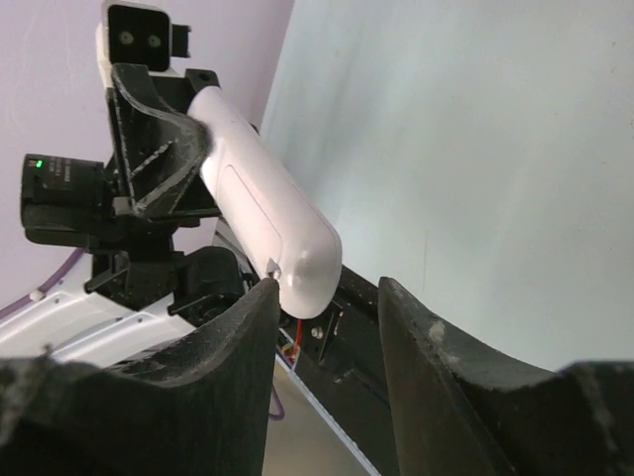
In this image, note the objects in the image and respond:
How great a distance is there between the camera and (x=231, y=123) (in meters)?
0.212

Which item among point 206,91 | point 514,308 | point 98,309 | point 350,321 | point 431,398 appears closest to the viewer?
point 431,398

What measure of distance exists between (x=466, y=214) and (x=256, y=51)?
0.546 metres

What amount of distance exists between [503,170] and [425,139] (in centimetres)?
9.5

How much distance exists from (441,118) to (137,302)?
332 mm

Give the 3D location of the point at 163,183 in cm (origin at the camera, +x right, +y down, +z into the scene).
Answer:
(-8.2, -2.9, 23.2)

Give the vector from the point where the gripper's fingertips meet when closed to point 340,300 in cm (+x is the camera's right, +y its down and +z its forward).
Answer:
(2.2, 5.2, 32.3)

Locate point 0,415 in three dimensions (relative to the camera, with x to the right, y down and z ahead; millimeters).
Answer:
(-24, 13, 32)

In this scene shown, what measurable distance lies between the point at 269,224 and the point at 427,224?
246mm

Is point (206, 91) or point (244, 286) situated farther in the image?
point (244, 286)

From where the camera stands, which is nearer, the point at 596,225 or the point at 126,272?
the point at 596,225

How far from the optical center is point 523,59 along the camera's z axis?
327 millimetres

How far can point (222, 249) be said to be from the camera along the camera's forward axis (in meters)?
0.491

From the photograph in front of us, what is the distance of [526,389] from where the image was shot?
0.137ft

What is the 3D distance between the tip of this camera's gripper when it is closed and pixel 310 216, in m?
0.033

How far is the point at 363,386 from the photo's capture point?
0.422 meters

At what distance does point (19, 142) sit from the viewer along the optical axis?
61.4cm

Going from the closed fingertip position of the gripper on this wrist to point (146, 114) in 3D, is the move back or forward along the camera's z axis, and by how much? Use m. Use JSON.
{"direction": "forward", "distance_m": 0.113}

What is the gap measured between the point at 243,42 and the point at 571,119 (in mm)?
588

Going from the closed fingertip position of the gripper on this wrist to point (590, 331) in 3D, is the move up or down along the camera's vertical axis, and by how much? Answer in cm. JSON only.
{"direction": "down", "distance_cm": 4.2}

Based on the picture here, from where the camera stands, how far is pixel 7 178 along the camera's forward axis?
619 millimetres

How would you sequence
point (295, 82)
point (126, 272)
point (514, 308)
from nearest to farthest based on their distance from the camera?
point (514, 308) → point (126, 272) → point (295, 82)

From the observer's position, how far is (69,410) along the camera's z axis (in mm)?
36

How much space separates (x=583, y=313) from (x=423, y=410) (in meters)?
0.242

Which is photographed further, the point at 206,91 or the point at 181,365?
the point at 206,91

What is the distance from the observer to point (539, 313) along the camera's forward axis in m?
0.292

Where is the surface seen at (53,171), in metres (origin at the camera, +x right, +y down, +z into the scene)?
(-0.197, -0.050, 0.323)
